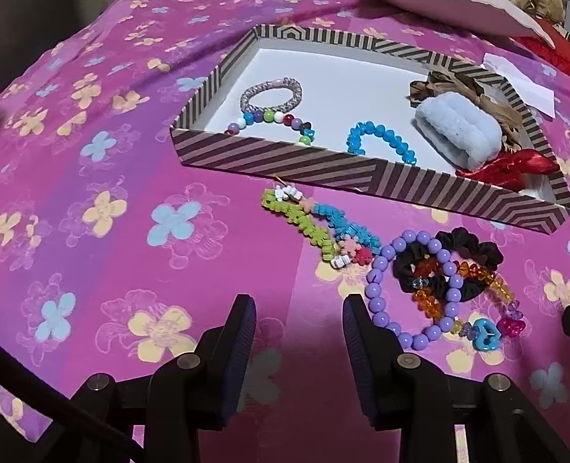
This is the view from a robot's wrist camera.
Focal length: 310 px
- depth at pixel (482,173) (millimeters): 210
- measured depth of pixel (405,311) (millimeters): 170
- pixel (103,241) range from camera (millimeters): 195
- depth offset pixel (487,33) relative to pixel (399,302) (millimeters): 268
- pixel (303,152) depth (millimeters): 194
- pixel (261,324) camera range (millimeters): 167
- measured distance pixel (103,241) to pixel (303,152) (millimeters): 155
